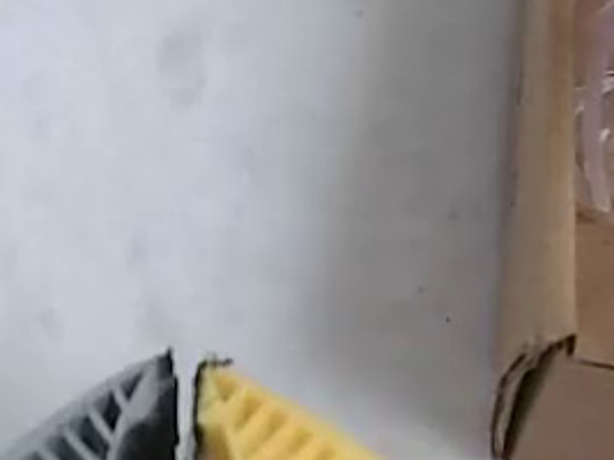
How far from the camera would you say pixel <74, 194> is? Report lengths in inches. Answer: 8.3 in
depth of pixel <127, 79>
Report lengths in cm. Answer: 22.4 cm
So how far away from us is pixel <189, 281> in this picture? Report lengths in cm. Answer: 20.1 cm
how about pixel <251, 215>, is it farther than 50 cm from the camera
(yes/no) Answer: No
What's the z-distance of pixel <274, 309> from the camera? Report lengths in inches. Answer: 7.7 in
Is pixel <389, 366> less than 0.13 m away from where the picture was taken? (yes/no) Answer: No
